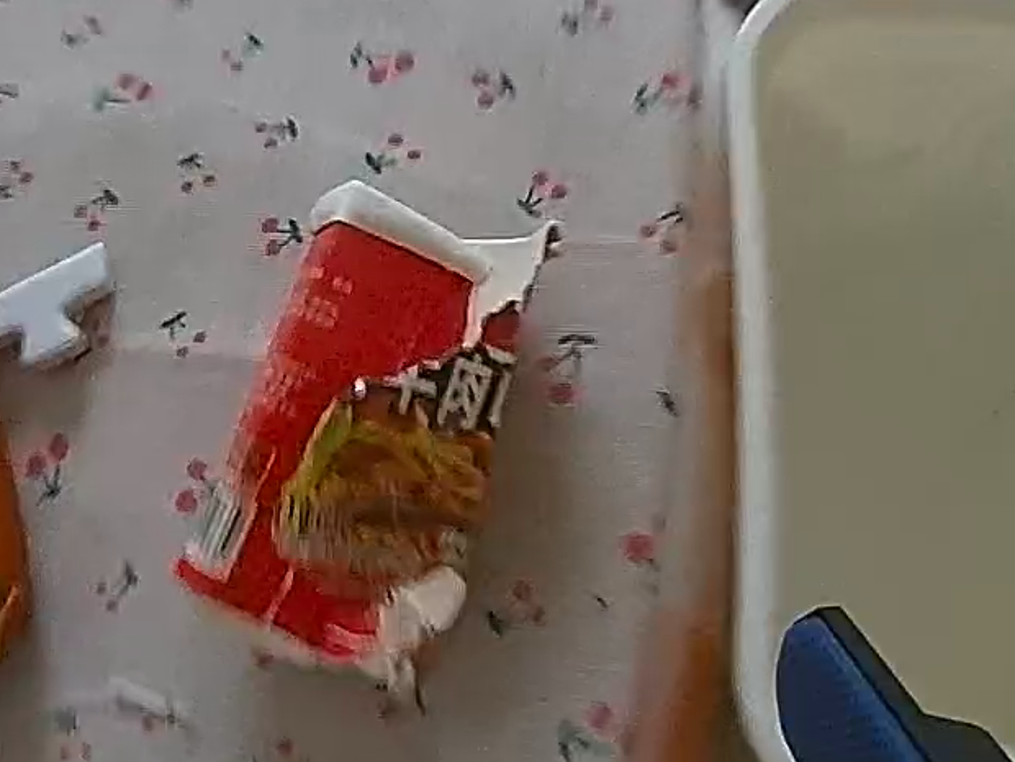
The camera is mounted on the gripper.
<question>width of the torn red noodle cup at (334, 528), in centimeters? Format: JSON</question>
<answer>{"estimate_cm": 5.0}</answer>
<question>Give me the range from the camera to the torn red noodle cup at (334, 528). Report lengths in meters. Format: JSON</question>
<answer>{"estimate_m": 0.186}</answer>
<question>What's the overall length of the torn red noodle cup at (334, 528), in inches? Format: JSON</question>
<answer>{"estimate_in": 3.7}</answer>
